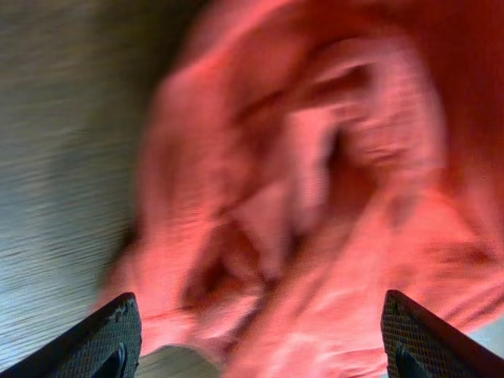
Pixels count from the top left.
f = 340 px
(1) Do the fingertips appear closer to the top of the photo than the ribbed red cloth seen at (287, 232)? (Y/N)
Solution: N.
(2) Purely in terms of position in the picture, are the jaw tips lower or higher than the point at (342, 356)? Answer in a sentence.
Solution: In the picture, the jaw tips appear higher than the point at (342, 356).
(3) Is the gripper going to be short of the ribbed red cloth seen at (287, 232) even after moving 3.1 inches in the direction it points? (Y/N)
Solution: N
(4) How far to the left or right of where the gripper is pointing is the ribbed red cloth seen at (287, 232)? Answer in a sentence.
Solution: Relative to the jaws, the side-to-side position of the ribbed red cloth seen at (287, 232) is 0.4 inches to the right.
